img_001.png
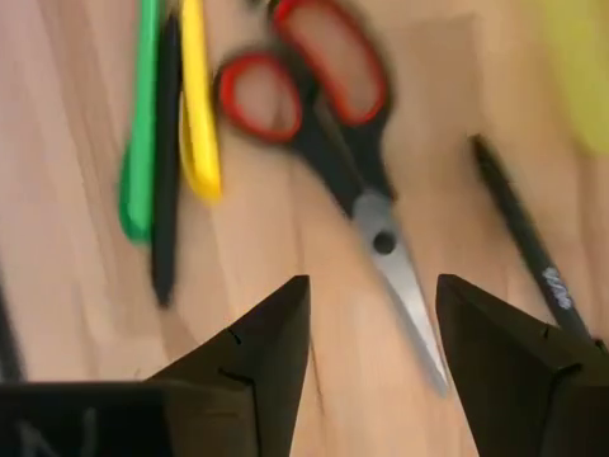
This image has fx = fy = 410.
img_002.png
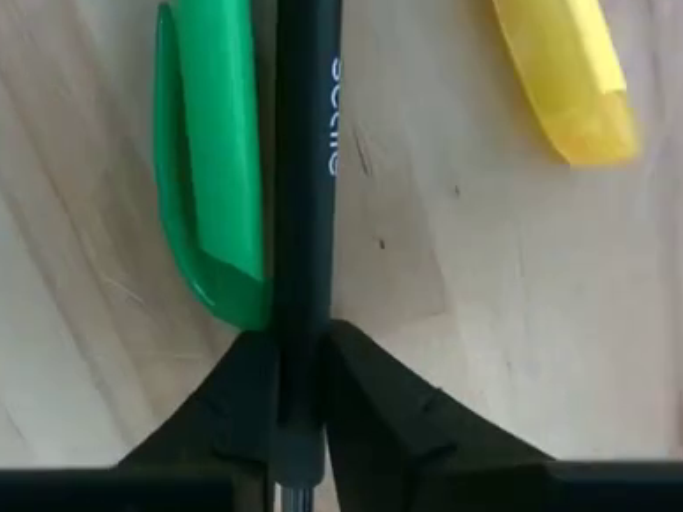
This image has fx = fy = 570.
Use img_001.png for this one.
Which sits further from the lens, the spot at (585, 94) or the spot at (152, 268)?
the spot at (152, 268)
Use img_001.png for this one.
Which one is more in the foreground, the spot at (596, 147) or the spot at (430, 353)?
the spot at (596, 147)
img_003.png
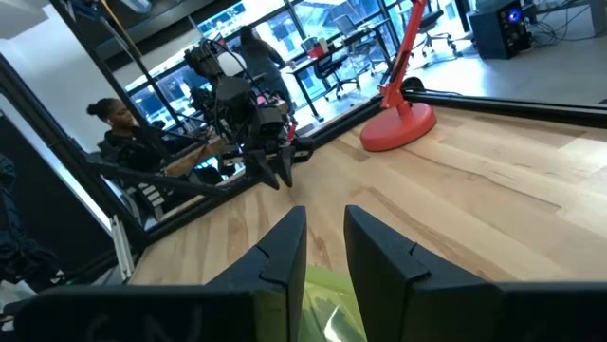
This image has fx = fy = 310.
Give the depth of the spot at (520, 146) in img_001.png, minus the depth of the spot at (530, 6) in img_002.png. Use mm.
75 mm
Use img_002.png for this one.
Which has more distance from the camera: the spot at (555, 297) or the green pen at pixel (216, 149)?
the spot at (555, 297)
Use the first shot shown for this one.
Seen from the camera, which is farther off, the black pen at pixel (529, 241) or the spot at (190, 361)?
the black pen at pixel (529, 241)
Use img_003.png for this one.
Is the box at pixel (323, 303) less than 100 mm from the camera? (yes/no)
no
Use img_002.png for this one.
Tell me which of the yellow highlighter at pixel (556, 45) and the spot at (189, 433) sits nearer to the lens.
the spot at (189, 433)
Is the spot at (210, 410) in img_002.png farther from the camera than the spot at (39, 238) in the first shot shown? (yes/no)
no
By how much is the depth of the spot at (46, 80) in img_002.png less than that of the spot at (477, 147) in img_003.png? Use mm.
354 mm
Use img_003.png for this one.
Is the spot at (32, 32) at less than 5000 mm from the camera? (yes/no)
yes
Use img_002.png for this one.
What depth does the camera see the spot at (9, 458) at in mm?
around 105 mm
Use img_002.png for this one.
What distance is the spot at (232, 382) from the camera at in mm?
around 76 mm
